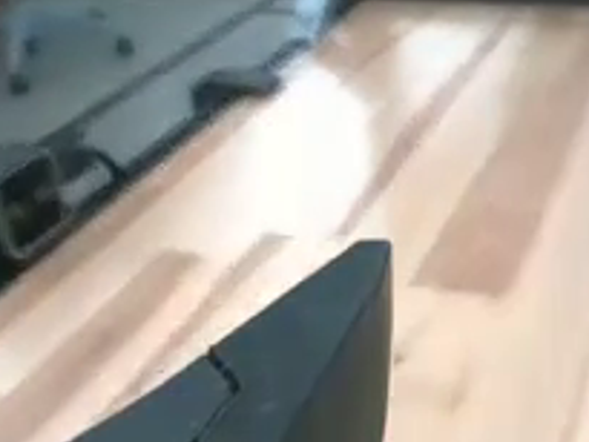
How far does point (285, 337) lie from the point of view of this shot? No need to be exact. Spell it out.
eight centimetres
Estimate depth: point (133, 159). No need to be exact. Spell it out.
fifty-eight centimetres
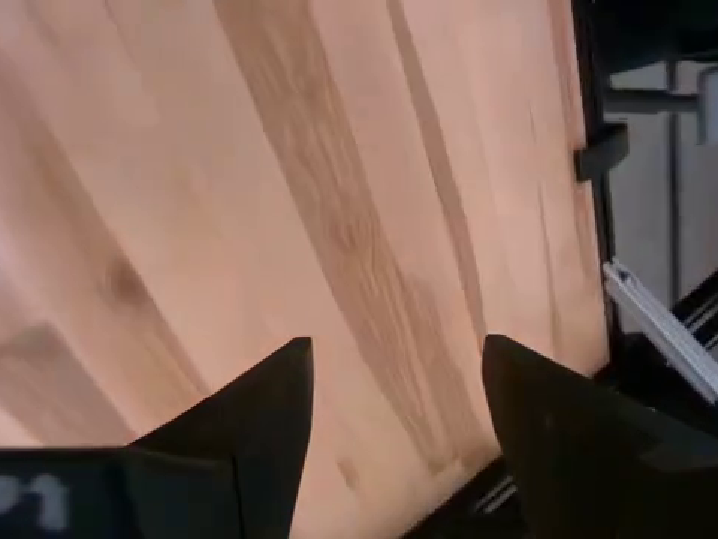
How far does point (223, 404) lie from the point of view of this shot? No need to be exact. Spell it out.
seven centimetres
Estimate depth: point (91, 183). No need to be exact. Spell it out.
twenty-two centimetres
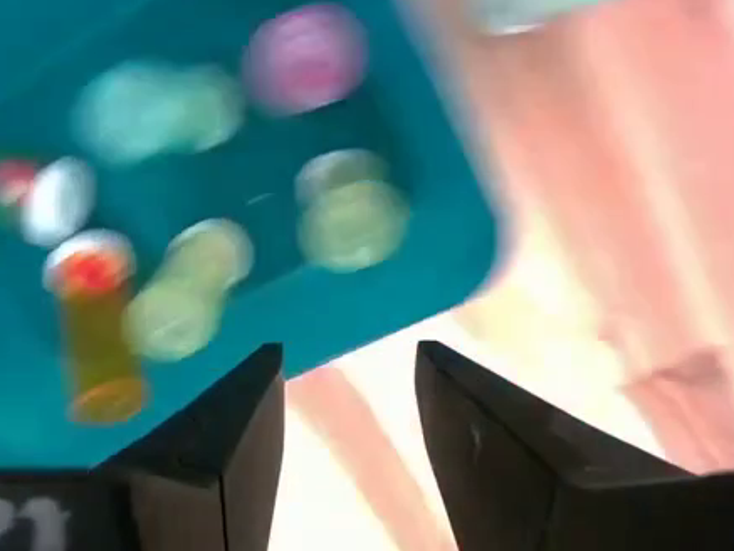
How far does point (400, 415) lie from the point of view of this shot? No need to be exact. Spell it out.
twenty-three centimetres
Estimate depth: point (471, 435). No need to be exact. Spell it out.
eight centimetres
